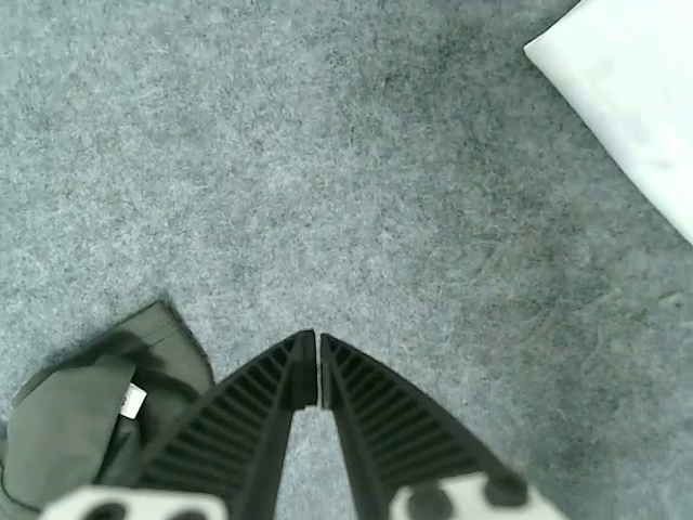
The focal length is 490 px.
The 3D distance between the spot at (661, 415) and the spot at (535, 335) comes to seventy-five millimetres.
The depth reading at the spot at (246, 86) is two hundred forty millimetres.
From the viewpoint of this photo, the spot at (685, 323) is two hundred thirty-nine millimetres away.
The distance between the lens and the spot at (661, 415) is two hundred forty-six millimetres.
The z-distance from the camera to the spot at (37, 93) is two hundred forty-nine millimetres.
